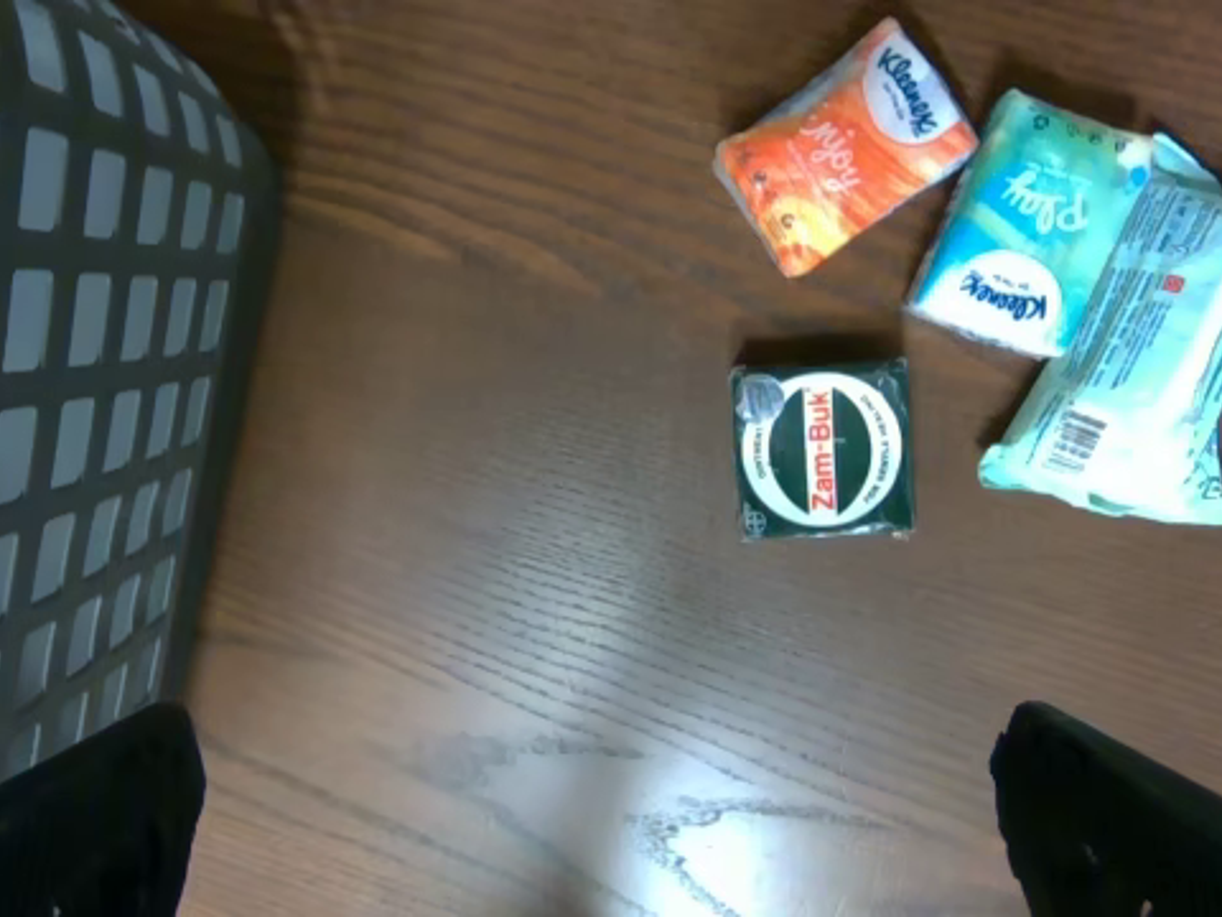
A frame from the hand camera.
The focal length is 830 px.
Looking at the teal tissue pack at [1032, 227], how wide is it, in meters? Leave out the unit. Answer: 0.052
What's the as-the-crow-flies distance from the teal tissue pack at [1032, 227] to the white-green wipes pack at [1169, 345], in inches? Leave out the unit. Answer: 2.2
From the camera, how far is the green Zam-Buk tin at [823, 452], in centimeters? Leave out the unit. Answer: 29.5
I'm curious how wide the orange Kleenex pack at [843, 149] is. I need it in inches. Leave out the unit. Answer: 2.0
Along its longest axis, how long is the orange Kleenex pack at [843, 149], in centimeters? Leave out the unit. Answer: 7.5
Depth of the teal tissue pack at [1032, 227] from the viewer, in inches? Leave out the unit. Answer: 10.5
